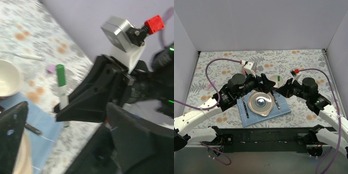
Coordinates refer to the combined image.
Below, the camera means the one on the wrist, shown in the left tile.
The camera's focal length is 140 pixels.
<question>How much approach distance remains between the fingertips and the green-capped pen at pixel (60, 83), in cm?</question>
<answer>Approx. 6.1 cm.</answer>
<question>What side-to-side motion aligns the claw with the small purple cap at pixel (51, 68), in cm?</question>
<answer>Left by 6.9 cm.</answer>
<question>Where is the white pen at pixel (29, 56) left-right relative to the gripper fingers, and how far, in cm?</question>
<answer>Left by 14.9 cm.</answer>
<question>Compute the distance along the gripper's forward axis from the finger tips to the white pen at pixel (29, 56). (in cm)</question>
<answer>Approx. 35.5 cm.</answer>
